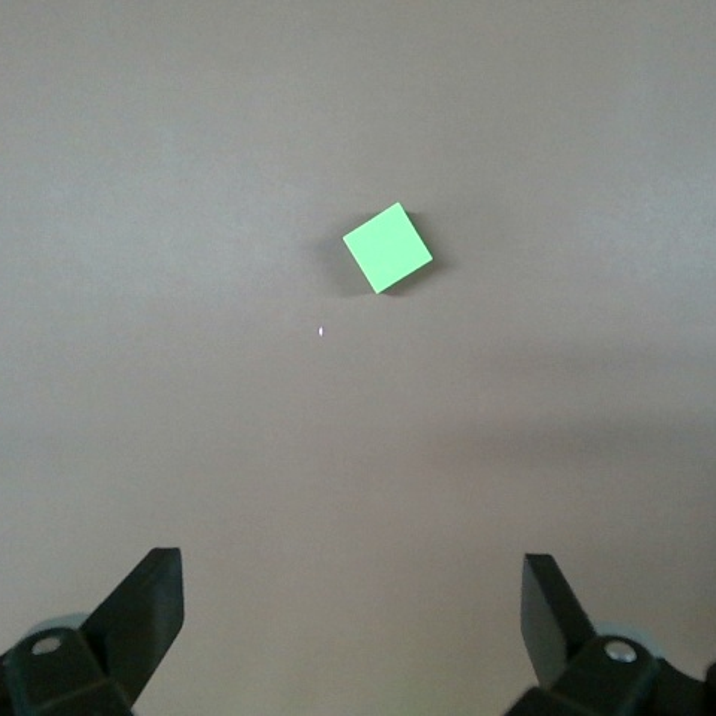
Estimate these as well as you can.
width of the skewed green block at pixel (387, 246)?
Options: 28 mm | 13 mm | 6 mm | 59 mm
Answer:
59 mm
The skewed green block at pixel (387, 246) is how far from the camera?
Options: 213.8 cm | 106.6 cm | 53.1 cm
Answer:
53.1 cm
